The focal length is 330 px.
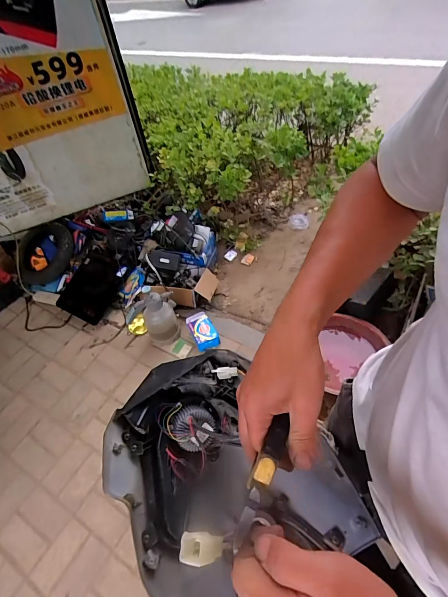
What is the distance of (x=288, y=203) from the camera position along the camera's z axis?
7.596 ft

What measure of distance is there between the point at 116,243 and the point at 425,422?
1842mm

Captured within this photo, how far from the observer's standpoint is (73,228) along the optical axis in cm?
189.6

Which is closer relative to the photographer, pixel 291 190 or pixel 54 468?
pixel 54 468

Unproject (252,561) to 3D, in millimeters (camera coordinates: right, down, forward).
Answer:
(20, 187, 234)

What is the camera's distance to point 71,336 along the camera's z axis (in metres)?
1.667

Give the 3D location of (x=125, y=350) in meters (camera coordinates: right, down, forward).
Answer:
(-0.473, 0.251, 1.592)

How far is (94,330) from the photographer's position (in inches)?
67.13

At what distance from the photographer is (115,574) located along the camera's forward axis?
1.035 metres

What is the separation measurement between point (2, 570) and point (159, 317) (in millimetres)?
993

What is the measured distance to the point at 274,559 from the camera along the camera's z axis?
0.223 m

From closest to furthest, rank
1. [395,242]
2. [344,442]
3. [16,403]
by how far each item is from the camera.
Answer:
[395,242] → [344,442] → [16,403]

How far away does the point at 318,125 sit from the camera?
7.733 feet

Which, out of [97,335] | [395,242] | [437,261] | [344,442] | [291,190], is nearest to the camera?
[437,261]

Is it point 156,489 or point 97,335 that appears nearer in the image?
point 156,489

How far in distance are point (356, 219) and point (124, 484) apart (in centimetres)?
41.7

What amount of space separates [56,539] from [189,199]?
1546mm

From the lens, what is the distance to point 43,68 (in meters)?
1.305

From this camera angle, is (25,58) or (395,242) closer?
(395,242)

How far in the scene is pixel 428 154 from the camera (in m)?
0.261

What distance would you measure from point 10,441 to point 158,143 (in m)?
1.708

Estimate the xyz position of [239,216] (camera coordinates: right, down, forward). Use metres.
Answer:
(0.105, -0.567, 2.265)

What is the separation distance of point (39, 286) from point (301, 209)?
1.758 m
